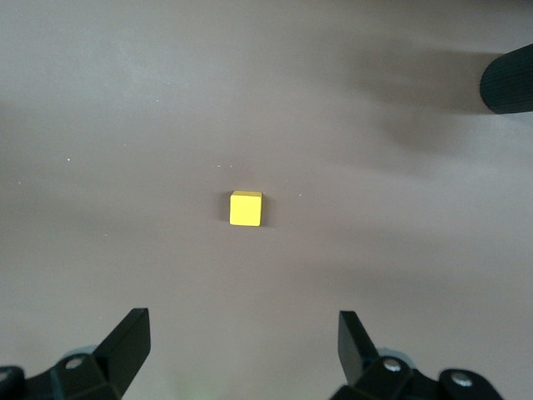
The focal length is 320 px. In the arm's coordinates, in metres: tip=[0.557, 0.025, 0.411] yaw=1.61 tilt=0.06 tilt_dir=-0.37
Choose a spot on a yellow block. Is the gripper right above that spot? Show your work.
Yellow block: pixel (245, 204)
Going straight down, the gripper lands at: (265, 196)
Gap right in the image ≈ -0.031 m
Gap up in the image ≈ -0.006 m
Image right, in the arm's axes = (cos(yaw), sin(yaw)) = (cos(1.61), sin(1.61)) = (-0.039, 0.999)
Image up, in the arm's axes = (-sin(yaw), cos(yaw)) = (-0.999, -0.039)
Move = gap right * image right + gap up * image up = -0.031 * (-0.039, 0.999) + (-0.006) * (-0.999, -0.039) = (0.007, -0.031) m
New position = tip + move = (0.557, 0.025) + (0.007, -0.031) = (0.564, -0.006) m
Distance to move = sqrt(0.007^2 + (-0.031)^2) = 0.032 m
Lined up (within 0.02 m)? 0.032 >= 0.02, so no
